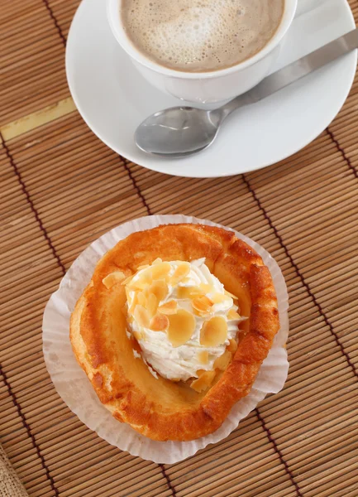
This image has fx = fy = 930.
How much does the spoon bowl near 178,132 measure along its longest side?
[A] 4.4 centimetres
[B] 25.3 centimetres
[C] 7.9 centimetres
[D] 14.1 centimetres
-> A
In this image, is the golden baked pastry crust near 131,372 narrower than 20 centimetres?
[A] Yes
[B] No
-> A
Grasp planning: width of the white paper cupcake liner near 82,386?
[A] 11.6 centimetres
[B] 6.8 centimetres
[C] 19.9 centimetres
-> A
